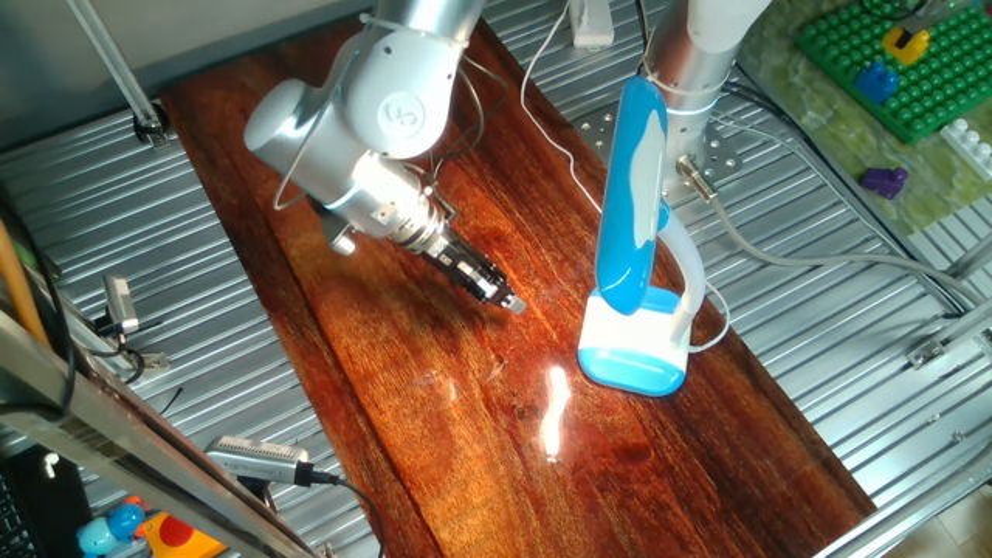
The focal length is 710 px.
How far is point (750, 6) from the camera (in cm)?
90.3
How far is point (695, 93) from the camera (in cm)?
103.7
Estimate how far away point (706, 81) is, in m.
1.017
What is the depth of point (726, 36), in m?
0.943
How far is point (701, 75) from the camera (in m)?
1.005
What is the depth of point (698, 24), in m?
0.920
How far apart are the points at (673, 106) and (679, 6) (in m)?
0.163
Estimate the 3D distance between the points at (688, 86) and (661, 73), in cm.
4.4
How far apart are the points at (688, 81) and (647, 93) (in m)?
0.086
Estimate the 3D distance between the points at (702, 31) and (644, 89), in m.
0.173
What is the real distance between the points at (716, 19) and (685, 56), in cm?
8.1
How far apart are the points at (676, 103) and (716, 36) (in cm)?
13.5
